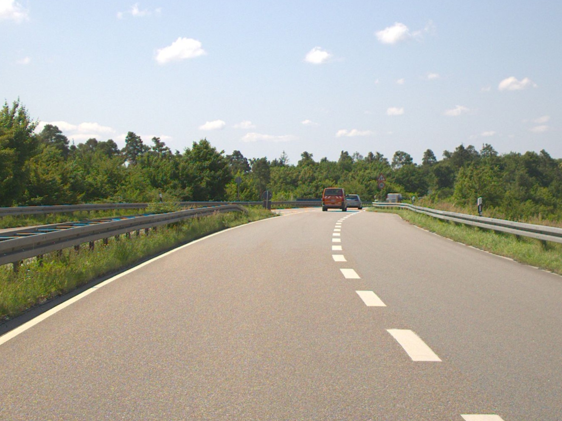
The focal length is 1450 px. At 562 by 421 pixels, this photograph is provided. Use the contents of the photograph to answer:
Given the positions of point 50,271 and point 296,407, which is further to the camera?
point 50,271

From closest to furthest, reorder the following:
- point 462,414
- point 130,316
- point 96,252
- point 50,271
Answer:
point 462,414 → point 130,316 → point 50,271 → point 96,252

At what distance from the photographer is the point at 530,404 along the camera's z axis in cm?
1049

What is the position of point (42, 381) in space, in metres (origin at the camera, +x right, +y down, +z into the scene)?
(-1.87, 1.34, 11.42)

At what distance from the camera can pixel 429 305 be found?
19.4 metres

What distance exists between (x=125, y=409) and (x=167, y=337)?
4869mm

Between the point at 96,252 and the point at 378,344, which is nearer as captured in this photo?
the point at 378,344

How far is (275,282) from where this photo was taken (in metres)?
23.7

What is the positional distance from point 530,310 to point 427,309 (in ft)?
4.39

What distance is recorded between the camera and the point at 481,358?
1331cm

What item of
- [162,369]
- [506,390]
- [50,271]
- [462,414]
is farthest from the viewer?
[50,271]

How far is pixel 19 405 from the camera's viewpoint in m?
10.2

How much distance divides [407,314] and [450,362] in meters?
5.10

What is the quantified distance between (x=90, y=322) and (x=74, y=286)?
14.6 feet

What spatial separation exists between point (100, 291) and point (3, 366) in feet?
29.2

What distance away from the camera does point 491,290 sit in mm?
22530

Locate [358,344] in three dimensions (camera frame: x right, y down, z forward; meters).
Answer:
(0.76, 1.32, 14.39)

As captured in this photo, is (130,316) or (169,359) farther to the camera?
(130,316)

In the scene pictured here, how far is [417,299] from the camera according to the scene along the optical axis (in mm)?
20249

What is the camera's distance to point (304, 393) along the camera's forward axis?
1095cm

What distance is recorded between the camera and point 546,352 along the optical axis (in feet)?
45.7

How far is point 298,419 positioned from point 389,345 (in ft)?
15.9

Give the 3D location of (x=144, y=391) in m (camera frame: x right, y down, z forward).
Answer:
(-1.02, 1.35, 10.87)
